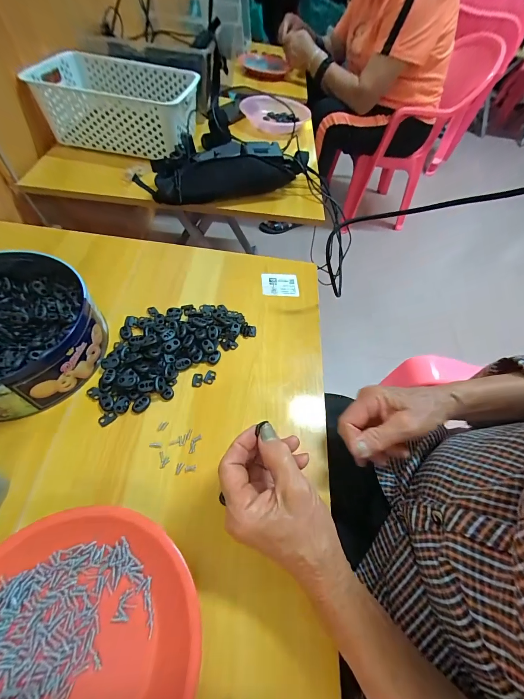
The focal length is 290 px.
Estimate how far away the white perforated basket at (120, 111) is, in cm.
66.1
